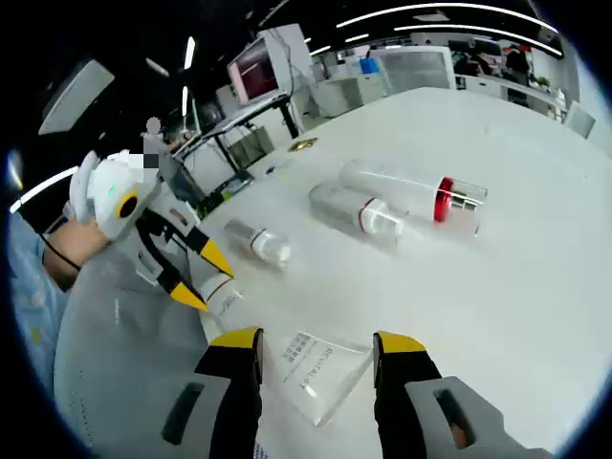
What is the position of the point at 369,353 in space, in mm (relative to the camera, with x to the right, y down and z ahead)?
(36, 81, 124)

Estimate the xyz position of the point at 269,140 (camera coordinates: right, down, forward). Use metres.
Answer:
(-0.488, -0.974, 1.783)

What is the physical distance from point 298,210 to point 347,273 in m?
0.124

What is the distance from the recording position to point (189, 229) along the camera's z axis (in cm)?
18.3

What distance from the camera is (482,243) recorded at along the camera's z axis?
0.143 m

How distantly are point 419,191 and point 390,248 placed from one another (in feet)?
0.195

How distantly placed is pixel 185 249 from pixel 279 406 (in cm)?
32.7

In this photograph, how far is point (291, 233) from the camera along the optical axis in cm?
24.1

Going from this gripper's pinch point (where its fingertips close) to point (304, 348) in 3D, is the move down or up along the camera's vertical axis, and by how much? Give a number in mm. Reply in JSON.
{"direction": "down", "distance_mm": 31}

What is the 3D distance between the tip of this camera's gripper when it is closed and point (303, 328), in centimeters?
4.0

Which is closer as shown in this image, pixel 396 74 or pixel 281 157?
pixel 281 157

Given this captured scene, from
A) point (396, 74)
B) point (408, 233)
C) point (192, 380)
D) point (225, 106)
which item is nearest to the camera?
point (192, 380)

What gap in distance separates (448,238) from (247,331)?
0.180m

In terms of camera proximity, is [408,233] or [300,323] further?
[408,233]

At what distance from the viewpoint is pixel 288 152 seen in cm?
45.1

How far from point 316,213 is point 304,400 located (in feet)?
0.665

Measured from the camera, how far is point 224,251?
0.874 ft

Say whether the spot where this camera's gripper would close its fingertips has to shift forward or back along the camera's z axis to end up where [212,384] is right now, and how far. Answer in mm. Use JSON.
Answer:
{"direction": "back", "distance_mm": 76}

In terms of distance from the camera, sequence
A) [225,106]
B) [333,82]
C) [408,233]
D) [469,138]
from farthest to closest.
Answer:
[225,106] → [333,82] → [469,138] → [408,233]

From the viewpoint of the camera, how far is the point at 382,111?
1.608 feet

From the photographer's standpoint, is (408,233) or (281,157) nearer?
(408,233)

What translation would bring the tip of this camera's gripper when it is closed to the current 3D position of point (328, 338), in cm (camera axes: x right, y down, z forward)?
(-0.4, 2.1, 1.5)

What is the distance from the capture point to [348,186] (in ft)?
0.714

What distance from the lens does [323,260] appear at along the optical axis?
0.645 ft

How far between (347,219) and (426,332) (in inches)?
5.06

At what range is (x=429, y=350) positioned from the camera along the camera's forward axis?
109 mm

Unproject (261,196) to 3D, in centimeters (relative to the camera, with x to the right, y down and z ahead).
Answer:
(-9.9, -7.4, 33.7)
